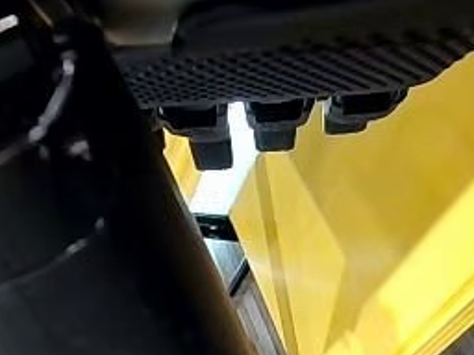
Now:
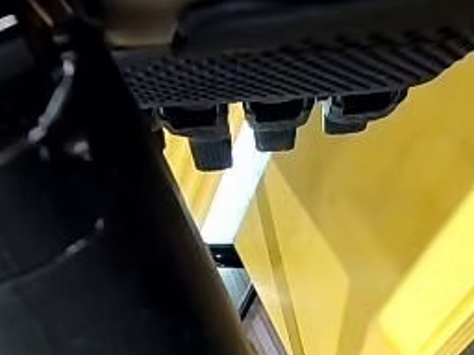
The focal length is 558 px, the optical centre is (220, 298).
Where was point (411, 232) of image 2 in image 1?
[415, 213]
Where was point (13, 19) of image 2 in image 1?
on the gripper
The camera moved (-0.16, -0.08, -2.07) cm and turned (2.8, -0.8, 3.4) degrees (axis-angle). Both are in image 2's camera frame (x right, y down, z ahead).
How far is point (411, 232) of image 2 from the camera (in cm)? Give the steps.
In image 1: (415, 213)
Lens distortion: small
Without the rotation = (415, 213) rotated by (-2.8, 0.8, -3.4) degrees = (418, 229)
Parallax in x = 418 - 411 = 7 px, too small to triangulate
Depth by eye ≈ 54.7 cm
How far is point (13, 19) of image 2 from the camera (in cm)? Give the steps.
In image 1: it moves with the camera, so can't triangulate
Depth by eye ≈ 5.2 cm
